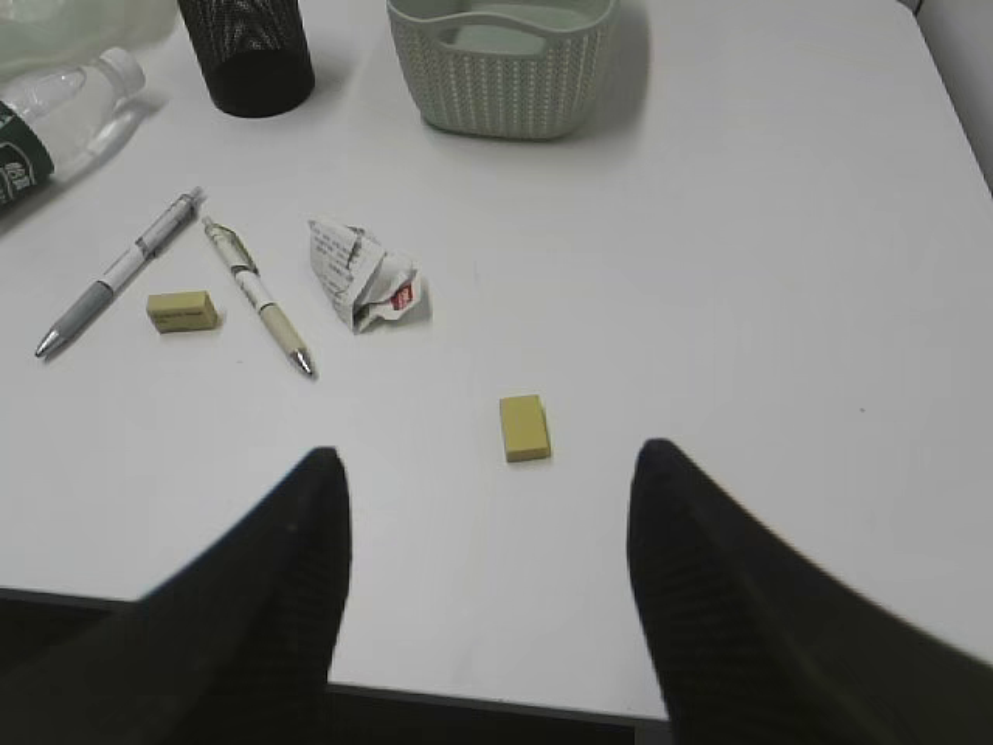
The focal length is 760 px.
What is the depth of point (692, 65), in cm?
58.1
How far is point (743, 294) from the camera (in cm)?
44.2
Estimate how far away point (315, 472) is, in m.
0.106
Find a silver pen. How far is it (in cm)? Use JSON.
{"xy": [90, 303], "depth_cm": 43.8}
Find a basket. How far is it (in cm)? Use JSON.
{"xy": [512, 69], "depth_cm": 47.8}
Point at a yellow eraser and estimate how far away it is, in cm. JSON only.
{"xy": [522, 415], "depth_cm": 38.2}
